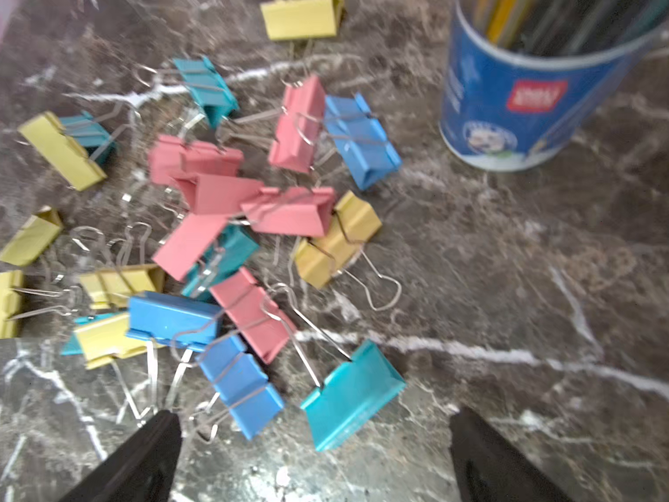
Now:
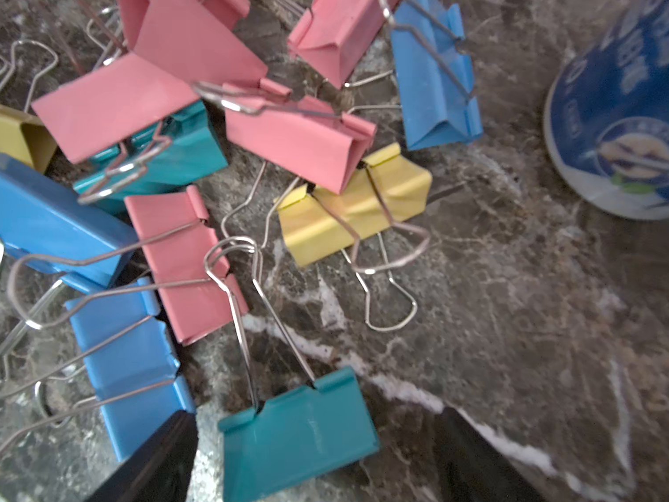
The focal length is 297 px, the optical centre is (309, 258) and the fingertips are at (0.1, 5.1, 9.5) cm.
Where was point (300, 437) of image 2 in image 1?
[349, 392]
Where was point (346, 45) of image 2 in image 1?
[301, 151]
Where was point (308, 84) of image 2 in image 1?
[289, 178]
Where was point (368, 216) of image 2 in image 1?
[340, 245]
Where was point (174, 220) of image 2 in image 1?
[239, 290]
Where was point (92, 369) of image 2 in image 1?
[219, 390]
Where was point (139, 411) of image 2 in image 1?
[253, 410]
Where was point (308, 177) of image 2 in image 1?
[304, 234]
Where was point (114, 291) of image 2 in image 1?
[218, 342]
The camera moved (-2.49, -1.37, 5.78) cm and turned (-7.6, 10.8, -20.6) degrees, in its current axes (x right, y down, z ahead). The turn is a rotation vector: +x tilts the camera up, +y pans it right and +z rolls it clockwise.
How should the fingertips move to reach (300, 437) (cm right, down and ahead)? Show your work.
Same point in image 1: (349, 392)
Lens distortion: small
With the camera's turn undone = (349, 392) rotated by (7.6, -10.8, 20.6) degrees = (253, 344)
Parallax in y = 344 − 437 = -93 px
Pixels from centre = 344 − 258 = 86 px
Depth = (focal length × move down − pixels from centre × move ahead) / parallax = (297 × (-1.37) − 86 × 5.78) / (-93) = (-406.89 − 497.08) / (-93) = -903.97 / (-93) = 9.7 cm
Right of the camera ≈ -0.3 cm
Down from the camera ≈ 5.5 cm
Offset = (right, down, depth) − fingertips = (-0.3, 5.5, 9.7) − (0.1, 5.1, 9.5) = (-0.4, 0.4, 0.2) cm
Is that point where the fingertips would close? yes
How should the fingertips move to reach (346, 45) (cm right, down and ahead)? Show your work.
Same point in image 1: (301, 151)
Lens distortion: small, but non-square pixels can throw off triangulation
Estimated depth ≈ 10.6 cm
Right of the camera ≈ 1.3 cm
Down from the camera ≈ -7.1 cm
Offset = (right, down, depth) − fingertips = (1.3, -7.1, 10.6) − (0.1, 5.1, 9.5) = (1.2, -12.2, 1.1) cm
Is that point where the fingertips would close? no
